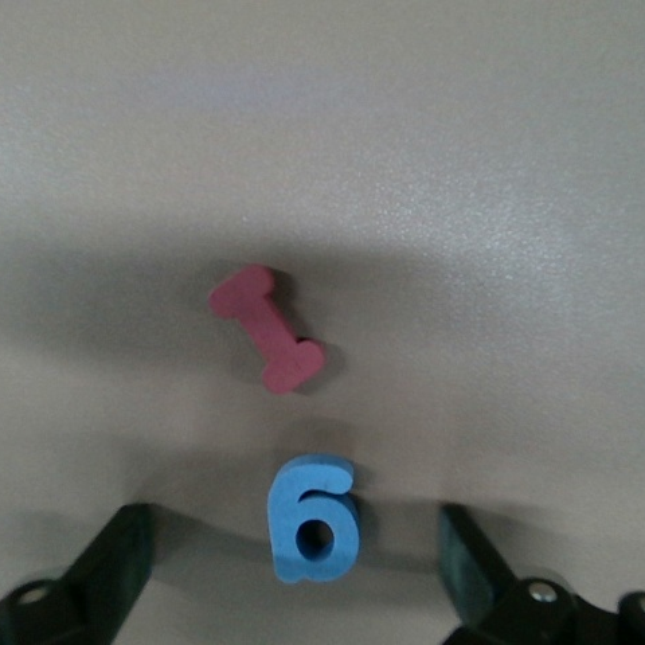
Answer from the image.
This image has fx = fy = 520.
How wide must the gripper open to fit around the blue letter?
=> About 0.9 inches
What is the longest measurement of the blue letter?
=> About 1.3 inches
